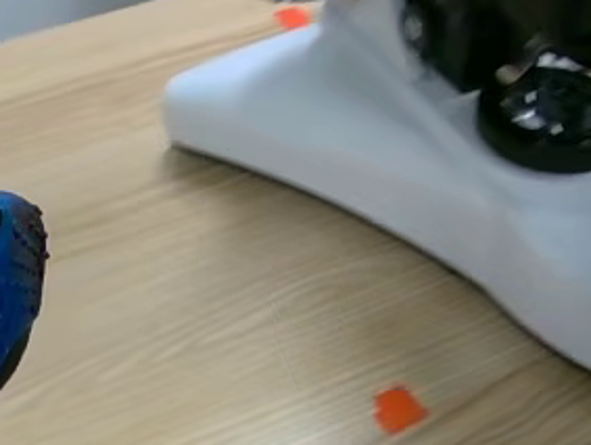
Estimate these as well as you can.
Along the viewing direction, how far away is the spot at 535,306? No need to be exact. Spell it out.
Thirty-four centimetres.
Depth to the spot at 450,207, please. No need to be exact. Spell it out.
Thirty-six centimetres.
So how far away from us is the spot at 99,435 in this picture? No need to be exact. Spell it out.
Thirty-three centimetres.
Under 20 centimetres from the camera, the spot at 485,201? (Y/N)
N.
How much distance separates the camera from the spot at 320,201? No need to be exact. Spell it out.
Forty-four centimetres.
